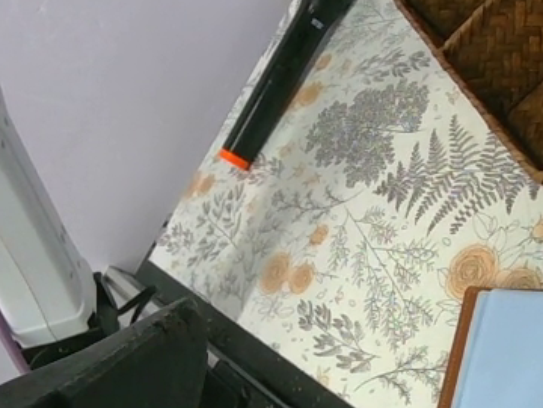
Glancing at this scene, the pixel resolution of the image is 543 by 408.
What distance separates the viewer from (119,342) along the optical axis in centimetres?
11.8

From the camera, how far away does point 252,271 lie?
23.99 inches

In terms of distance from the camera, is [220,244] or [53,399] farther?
[220,244]

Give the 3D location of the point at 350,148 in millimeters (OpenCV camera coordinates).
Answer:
(71, -48, 576)

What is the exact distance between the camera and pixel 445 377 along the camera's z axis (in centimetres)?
37.5

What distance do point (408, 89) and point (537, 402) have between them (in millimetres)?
308

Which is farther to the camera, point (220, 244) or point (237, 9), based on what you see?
point (237, 9)

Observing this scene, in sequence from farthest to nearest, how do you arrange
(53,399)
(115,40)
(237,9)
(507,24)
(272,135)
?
1. (237,9)
2. (115,40)
3. (272,135)
4. (507,24)
5. (53,399)

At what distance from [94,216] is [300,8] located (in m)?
0.369

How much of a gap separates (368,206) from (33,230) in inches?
9.36

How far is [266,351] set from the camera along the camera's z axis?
54.0 centimetres

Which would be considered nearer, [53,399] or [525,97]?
[53,399]

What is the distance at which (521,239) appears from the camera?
0.384 metres

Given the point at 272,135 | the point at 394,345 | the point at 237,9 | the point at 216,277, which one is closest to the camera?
the point at 394,345

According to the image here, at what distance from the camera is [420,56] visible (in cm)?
55.8

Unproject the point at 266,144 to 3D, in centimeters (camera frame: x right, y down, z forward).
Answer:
(-0.2, -6.2, 70.1)

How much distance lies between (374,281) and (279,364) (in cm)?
10.8

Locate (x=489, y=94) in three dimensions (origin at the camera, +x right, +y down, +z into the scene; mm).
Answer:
(147, -75, 427)

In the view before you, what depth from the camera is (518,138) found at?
1.385 ft

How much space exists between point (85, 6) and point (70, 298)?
43.7cm

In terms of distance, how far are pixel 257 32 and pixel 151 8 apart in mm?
142

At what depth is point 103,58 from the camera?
2.716 ft

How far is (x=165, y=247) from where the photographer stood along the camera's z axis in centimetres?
77.9
